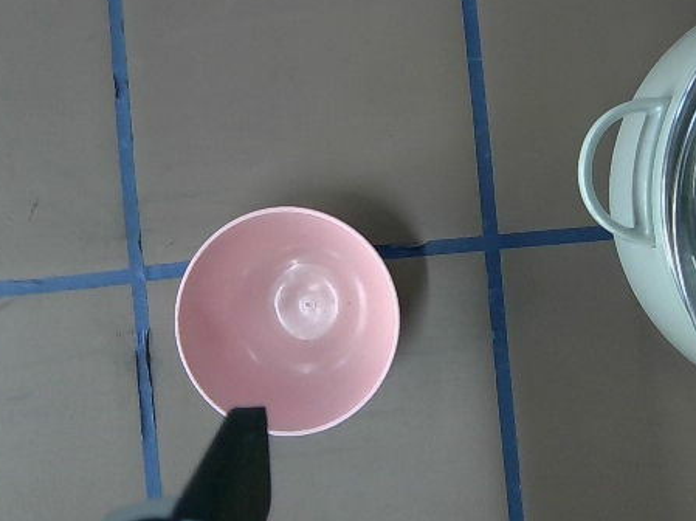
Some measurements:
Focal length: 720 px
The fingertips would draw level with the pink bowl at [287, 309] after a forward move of 30.5 centimetres.
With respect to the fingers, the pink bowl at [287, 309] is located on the left.
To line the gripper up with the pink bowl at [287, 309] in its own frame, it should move 10.4 centimetres to the left and 7.0 centimetres down.
